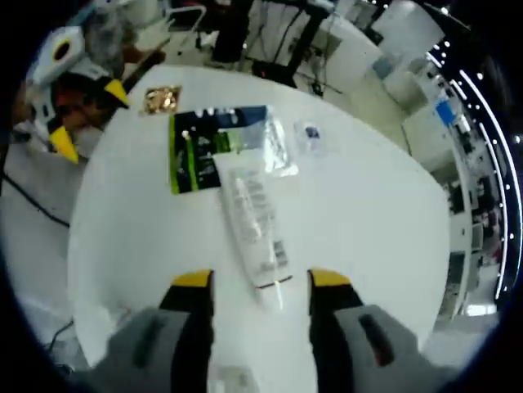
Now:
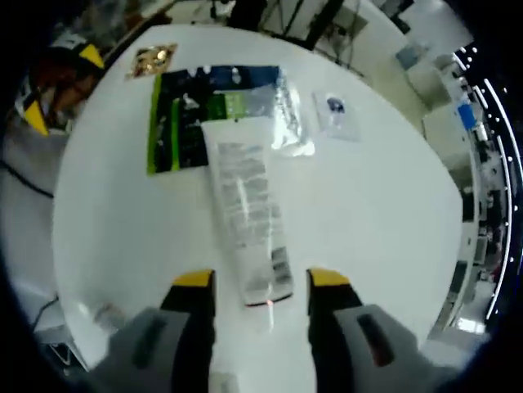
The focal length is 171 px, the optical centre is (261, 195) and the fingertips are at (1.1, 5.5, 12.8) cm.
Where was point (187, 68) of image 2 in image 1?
[194, 110]
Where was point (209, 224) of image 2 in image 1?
[224, 230]
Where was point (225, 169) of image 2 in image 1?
[235, 189]
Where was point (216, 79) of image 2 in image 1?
[219, 119]
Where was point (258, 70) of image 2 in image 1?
[250, 111]
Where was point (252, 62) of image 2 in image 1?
[244, 103]
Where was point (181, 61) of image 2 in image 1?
[188, 103]
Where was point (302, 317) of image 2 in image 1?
[304, 316]
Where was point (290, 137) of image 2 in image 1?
[278, 162]
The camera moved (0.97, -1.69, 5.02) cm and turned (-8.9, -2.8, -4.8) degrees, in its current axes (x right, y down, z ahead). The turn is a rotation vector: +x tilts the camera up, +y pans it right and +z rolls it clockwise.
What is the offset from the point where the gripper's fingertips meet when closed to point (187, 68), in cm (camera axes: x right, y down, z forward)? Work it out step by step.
In image 1: (194, 110)
Lens distortion: too large to triangulate
Depth by eye ≈ 14.0 cm
Right of the camera ≈ -8.4 cm
Down from the camera ≈ -14.3 cm
Offset = (right, down, depth) - fingertips = (-8.4, -14.3, 14.0) - (1.1, 5.5, 12.8) = (-9.5, -19.8, 1.2) cm
Between the fingers? no
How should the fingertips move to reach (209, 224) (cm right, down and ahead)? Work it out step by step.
In image 1: (224, 230)
Lens distortion: small
Without the rotation = (224, 230) rotated by (8.9, 2.8, 4.8) degrees = (232, 200)
Parallax in y = 200 - 224 = -24 px
Pixels from centre = 200 - 195 = 5 px
Depth = (focal length * move down - pixels from centre * move ahead) / parallax = (171 * (-1.69) - 5 * 5.02) / (-24) = (-288.99 - 25.1) / (-24) = -314.09 / (-24) = 13.1 cm
Right of the camera ≈ -4.2 cm
Down from the camera ≈ 2.4 cm
Offset = (right, down, depth) - fingertips = (-4.2, 2.4, 13.1) - (1.1, 5.5, 12.8) = (-5.3, -3.1, 0.3) cm
Between the fingers? no
